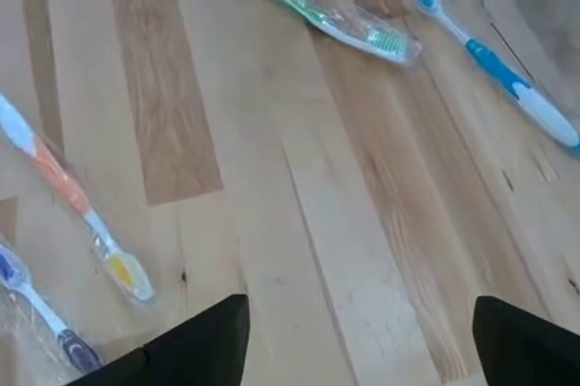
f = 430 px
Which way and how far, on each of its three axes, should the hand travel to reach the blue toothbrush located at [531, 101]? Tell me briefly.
Move the gripper 13.6cm right, 4.2cm up and 22.1cm forward.
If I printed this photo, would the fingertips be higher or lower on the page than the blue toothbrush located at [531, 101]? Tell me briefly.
The fingertips are lower in the photo.
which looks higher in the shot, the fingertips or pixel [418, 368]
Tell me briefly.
In the shot, the fingertips appear higher than pixel [418, 368].
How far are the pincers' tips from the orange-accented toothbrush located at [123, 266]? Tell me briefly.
Distance is 17.5cm.
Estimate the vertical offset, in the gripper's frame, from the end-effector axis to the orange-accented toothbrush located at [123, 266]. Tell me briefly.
Go 4.1cm down.
